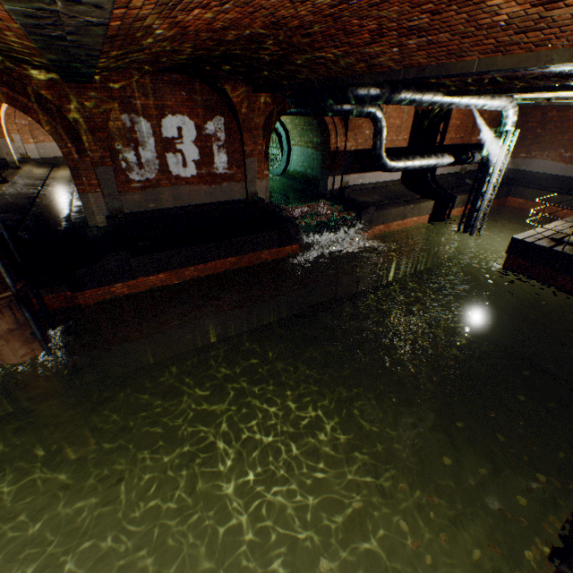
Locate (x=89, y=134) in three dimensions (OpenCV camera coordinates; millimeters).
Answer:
(-5691, -4395, 8297)

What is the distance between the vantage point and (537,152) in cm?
1875

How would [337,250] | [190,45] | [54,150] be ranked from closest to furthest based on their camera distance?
[190,45] → [337,250] → [54,150]

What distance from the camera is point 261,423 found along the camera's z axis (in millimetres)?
9836

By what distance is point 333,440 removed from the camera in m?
9.31

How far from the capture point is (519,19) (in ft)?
9.45

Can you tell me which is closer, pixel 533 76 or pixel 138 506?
pixel 533 76

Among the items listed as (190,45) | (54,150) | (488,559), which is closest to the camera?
(190,45)

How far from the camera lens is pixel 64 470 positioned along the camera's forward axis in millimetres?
8188

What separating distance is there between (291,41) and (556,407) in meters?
13.4

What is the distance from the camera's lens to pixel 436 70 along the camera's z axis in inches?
172

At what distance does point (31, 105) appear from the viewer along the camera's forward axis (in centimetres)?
760

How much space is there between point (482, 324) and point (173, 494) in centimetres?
1311

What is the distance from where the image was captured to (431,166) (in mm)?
13195

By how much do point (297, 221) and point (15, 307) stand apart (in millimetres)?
9033

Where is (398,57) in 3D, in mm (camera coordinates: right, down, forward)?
(1734, -3531, 4422)

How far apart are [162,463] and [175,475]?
0.64 m

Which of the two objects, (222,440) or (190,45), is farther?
(222,440)

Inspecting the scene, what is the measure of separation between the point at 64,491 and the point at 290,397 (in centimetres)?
697

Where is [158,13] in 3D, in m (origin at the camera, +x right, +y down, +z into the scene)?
(-1.23, -2.61, 2.74)

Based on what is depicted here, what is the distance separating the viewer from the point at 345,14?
11.1ft

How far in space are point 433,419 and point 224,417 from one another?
7.30m

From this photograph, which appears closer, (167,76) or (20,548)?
(20,548)
